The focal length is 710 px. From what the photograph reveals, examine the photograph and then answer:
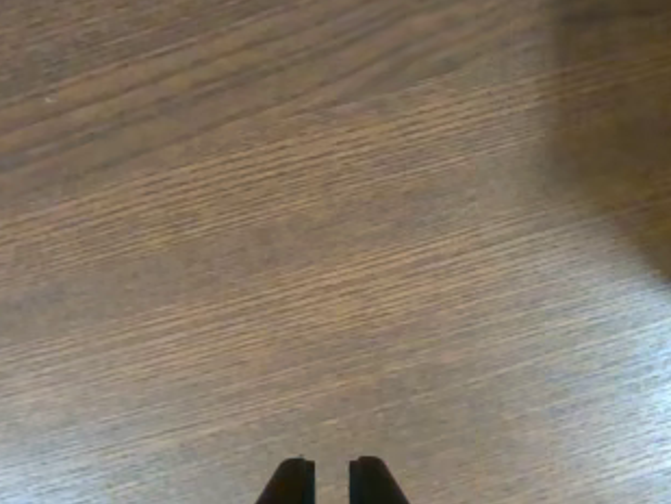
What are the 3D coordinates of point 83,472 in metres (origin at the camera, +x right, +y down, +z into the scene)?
(-0.092, 0.080, 0.257)

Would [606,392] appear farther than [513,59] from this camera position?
Yes

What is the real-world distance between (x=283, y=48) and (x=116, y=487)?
0.168 meters

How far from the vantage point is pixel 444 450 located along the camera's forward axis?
0.263 metres

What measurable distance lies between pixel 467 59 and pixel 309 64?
0.053m

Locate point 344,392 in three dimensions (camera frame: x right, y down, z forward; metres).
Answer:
(0.003, 0.051, 0.257)

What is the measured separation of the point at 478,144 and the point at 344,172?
4.7 cm

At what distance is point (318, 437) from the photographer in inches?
10.22

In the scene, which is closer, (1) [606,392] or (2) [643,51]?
(2) [643,51]

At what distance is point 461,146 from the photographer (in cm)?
24.2

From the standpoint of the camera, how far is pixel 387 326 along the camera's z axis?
25.3 cm

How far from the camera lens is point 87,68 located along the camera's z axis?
23.0 centimetres

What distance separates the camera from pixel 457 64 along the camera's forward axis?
0.236 metres

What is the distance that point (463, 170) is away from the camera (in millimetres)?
243

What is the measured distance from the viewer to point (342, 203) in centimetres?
24.3

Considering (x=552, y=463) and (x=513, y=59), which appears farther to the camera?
(x=552, y=463)

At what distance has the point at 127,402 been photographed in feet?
0.830

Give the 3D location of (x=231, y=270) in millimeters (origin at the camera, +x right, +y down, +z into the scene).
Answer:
(-36, 6, 246)

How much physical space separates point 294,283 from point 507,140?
89mm

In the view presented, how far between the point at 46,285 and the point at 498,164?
0.162 metres

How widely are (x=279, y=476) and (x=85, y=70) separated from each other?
0.184 metres
